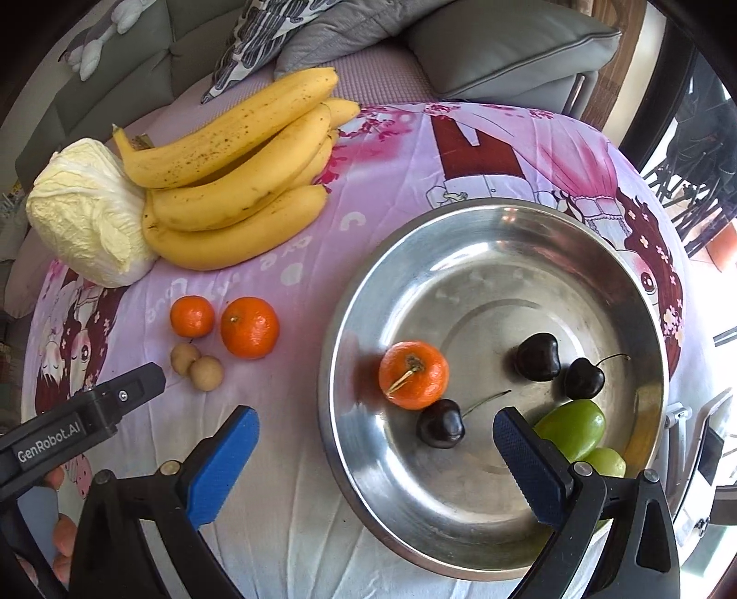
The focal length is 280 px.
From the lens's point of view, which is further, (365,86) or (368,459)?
(365,86)

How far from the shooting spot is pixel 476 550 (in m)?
0.127

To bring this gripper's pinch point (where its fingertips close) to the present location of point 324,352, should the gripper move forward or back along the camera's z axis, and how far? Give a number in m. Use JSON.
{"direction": "forward", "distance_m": 0.029}

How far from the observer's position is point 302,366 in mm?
193

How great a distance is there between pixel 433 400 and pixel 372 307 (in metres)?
0.068

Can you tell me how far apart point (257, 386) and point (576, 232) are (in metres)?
0.268

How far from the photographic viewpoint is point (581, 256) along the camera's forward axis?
175 mm

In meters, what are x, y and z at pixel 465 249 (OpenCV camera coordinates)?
(0.068, -0.055, 0.196)

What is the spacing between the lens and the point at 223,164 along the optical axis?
0.179 metres

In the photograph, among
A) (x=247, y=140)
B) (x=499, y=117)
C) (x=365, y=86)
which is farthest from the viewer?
(x=365, y=86)

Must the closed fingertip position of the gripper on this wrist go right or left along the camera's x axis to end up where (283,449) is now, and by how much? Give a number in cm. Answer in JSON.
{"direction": "left", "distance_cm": 6.3}

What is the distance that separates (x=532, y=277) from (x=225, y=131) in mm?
262

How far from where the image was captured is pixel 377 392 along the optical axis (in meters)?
0.179

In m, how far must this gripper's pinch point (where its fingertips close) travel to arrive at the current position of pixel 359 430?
0.043

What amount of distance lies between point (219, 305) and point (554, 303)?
276mm

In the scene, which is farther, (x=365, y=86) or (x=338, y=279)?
(x=365, y=86)

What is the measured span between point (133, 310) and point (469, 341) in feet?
1.103

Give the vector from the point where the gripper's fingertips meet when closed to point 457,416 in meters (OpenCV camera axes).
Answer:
(0.048, 0.018, 0.028)

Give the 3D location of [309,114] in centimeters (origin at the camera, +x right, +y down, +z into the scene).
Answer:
(-5.3, -17.4, 18.3)

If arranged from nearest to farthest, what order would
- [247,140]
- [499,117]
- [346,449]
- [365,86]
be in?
1. [346,449]
2. [247,140]
3. [499,117]
4. [365,86]

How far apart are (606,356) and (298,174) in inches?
11.45

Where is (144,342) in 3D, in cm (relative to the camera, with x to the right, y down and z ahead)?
(-23.0, 1.8, 21.6)

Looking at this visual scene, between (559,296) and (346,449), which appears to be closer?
(346,449)

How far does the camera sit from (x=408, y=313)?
194mm

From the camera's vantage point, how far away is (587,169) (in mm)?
223

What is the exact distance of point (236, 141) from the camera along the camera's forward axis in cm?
16.3

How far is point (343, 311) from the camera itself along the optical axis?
0.541 feet
